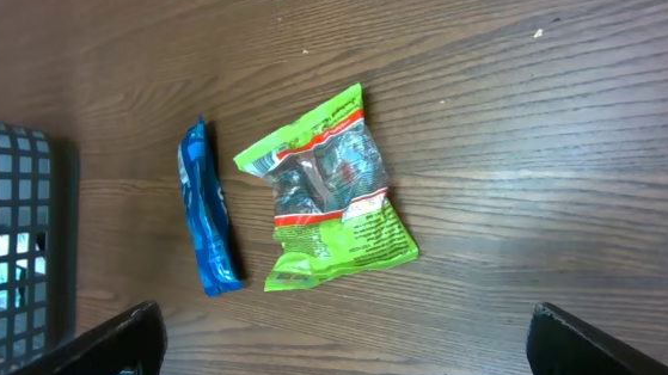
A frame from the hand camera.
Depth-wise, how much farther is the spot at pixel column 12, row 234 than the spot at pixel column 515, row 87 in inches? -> About 8.9 inches further away.
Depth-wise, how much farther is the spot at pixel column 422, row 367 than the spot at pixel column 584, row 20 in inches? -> About 2.3 inches further away.
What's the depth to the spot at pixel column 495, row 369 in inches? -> 11.9 inches.
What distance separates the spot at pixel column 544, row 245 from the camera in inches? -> It's roughly 11.3 inches from the lens.
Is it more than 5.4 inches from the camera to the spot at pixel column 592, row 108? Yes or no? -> Yes.
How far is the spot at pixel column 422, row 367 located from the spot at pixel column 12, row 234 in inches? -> About 21.5 inches.
